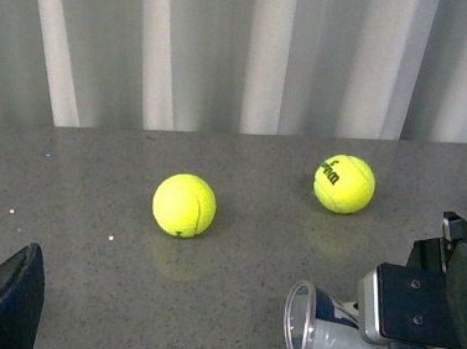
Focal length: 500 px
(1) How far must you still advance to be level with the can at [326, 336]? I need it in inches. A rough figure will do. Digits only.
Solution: 5
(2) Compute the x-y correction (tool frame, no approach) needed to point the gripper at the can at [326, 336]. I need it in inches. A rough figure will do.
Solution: right: 3, down: 7
